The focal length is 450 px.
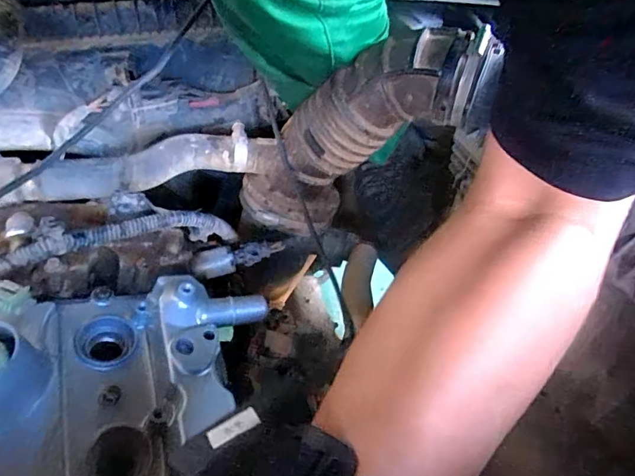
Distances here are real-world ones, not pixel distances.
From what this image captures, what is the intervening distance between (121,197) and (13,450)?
0.19 meters

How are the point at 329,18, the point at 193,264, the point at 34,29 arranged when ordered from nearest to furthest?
the point at 329,18
the point at 193,264
the point at 34,29

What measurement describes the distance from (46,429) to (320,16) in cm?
35.1

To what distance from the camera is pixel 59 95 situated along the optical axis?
47.8 cm

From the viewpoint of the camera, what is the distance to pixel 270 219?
496 millimetres

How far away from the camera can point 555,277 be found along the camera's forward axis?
0.19 meters

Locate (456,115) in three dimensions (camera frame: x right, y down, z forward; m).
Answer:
(0.117, -0.102, 0.379)

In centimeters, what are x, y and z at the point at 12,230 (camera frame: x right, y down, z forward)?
(-23.0, -0.5, 34.0)

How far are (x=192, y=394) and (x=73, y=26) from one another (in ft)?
1.32

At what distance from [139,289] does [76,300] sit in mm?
50

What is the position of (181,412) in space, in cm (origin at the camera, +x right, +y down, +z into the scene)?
(-8.8, 11.3, 29.3)

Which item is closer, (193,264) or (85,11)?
(193,264)

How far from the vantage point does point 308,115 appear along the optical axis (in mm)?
448

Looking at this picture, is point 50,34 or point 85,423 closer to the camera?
point 85,423

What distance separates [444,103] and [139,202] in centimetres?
26.9

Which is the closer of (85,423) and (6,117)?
(85,423)

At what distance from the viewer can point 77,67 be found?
472 millimetres

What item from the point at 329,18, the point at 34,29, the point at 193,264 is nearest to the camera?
the point at 329,18

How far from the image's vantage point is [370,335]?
0.22 m

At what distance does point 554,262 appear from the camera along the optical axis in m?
0.19

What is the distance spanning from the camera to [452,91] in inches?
14.48

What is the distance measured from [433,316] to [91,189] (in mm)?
337

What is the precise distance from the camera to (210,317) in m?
0.34
